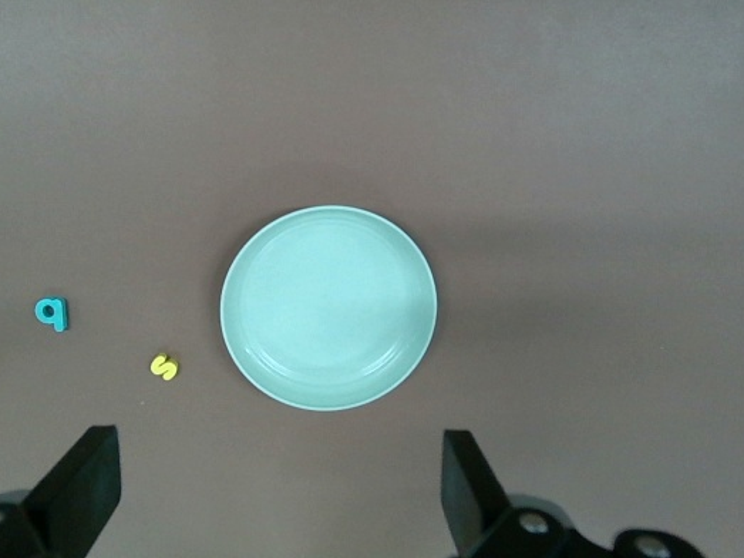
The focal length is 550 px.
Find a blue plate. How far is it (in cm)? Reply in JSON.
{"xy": [329, 292], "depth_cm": 52.2}
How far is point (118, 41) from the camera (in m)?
0.463
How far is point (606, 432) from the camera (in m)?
0.580
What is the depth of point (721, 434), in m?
0.589
